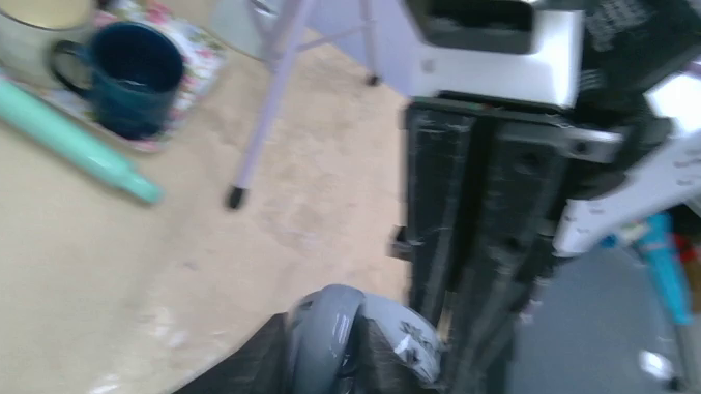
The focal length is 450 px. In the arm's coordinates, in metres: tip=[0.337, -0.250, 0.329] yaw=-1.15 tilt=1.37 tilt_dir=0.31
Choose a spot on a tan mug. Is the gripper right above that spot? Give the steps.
Tan mug: at (25, 25)
Spot straight below the gripper: (323, 324)
Gap right in the picture: about -0.190 m
Gap up in the picture: about 0.307 m
Picture right, in the arm's axes = (cos(yaw), sin(yaw)) = (cos(-1.15), sin(-1.15)) = (0.408, -0.913)
Picture up, in the arm's axes = (-sin(yaw), cos(yaw)) = (0.913, 0.408)
Move = gap right * picture right + gap up * picture up = -0.190 * (0.408, -0.913) + 0.307 * (0.913, 0.408) = (0.203, 0.299) m
Target = tip + move = (0.337, -0.250) + (0.203, 0.299) = (0.540, 0.049) m
Length of the move = sqrt(0.203^2 + 0.299^2) = 0.361 m
Lined up (within 0.02 m)? 0.361 >= 0.02, so no
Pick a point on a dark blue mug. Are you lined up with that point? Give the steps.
Dark blue mug: at (132, 57)
Spot straight below the gripper: (323, 324)
Gap right in the picture: about -0.112 m
Gap up in the picture: about 0.355 m
Picture right, in the arm's axes = (cos(yaw), sin(yaw)) = (cos(-1.15), sin(-1.15)) = (0.408, -0.913)
Picture up, in the arm's axes = (-sin(yaw), cos(yaw)) = (0.913, 0.408)
Move = gap right * picture right + gap up * picture up = -0.112 * (0.408, -0.913) + 0.355 * (0.913, 0.408) = (0.278, 0.247) m
Target = tip + move = (0.337, -0.250) + (0.278, 0.247) = (0.615, -0.003) m
Length of the move = sqrt(0.278^2 + 0.247^2) = 0.372 m
Lined up (within 0.02 m)? 0.372 >= 0.02, so no
